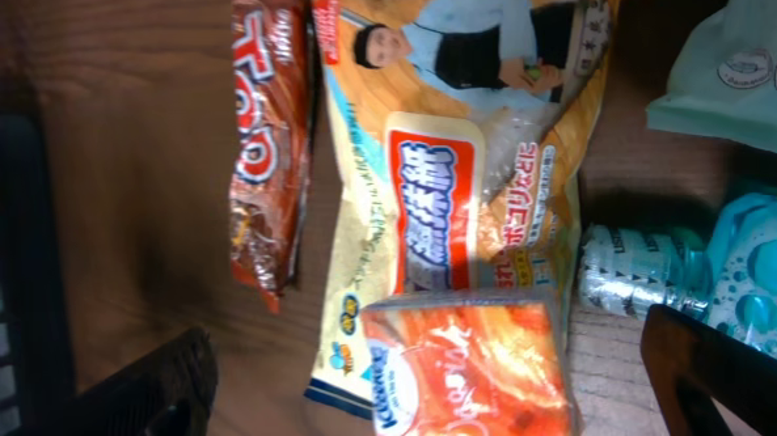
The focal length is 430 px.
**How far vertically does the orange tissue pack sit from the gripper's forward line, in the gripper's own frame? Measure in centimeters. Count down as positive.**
+4.2

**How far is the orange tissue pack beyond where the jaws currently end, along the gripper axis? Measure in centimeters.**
3.4

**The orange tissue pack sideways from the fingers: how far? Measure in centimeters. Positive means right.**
+1.7

